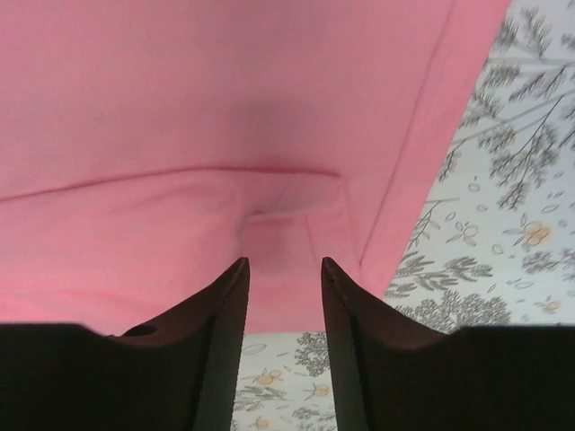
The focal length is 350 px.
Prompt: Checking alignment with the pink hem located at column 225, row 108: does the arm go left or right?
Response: left

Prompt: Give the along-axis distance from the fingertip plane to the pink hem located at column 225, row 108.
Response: 7.3 centimetres

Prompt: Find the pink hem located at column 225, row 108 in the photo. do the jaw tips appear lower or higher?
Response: lower

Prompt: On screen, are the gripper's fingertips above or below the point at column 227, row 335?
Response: above

